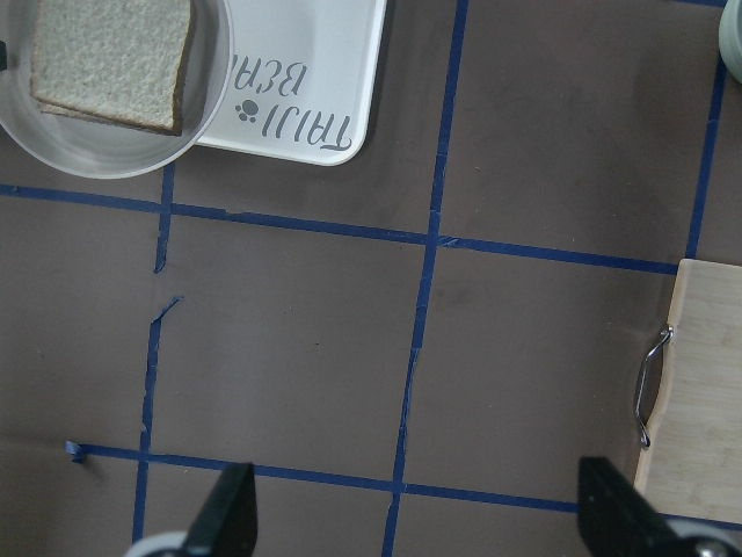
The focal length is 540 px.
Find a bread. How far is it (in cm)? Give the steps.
Location: (109, 58)
Edge pixels: (33, 51), (184, 67)
Span in the image = √((184 - 33)² + (67 - 51)²) = 152 px
Real span ≈ 11.2 cm
Distance = focal length × real span / span in the image = 540 × 11.2 / 152 = 39.8 cm
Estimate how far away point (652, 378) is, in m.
0.501
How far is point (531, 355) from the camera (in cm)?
50.4
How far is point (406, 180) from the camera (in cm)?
48.8
